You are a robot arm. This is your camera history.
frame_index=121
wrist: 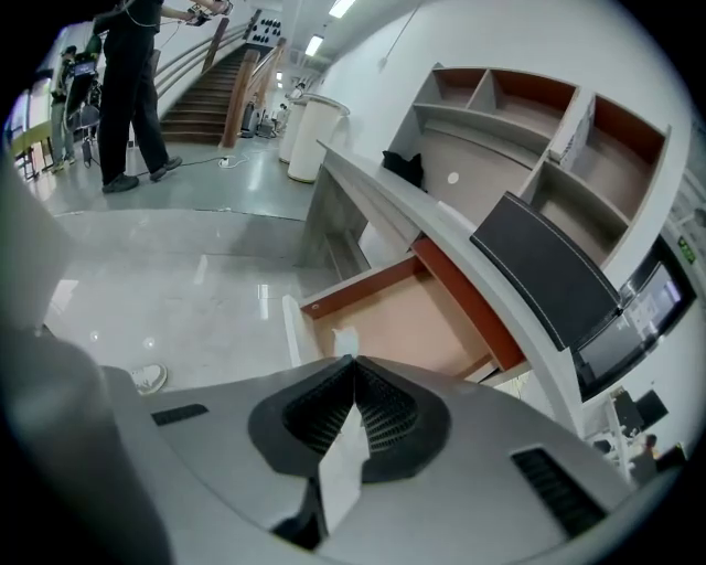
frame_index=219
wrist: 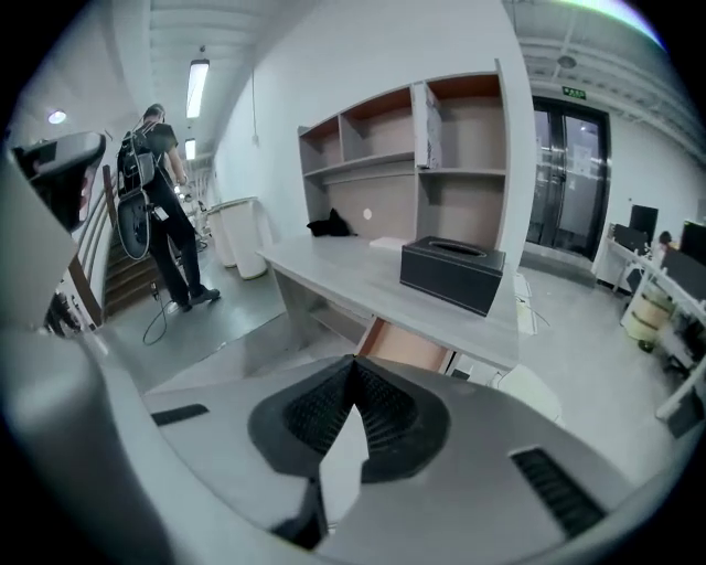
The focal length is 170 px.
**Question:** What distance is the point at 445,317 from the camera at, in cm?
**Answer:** 28.0

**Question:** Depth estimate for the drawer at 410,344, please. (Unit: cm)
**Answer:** 38.6

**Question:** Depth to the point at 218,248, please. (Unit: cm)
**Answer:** 181.4

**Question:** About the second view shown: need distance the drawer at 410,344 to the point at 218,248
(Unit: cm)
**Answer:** 247.3

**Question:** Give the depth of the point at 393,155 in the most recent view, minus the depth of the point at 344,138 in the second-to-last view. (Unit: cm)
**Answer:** -98.6

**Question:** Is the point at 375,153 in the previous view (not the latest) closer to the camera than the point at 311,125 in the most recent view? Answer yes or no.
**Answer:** No

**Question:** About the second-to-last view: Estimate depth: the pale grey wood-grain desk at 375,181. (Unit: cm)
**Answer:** 24.5

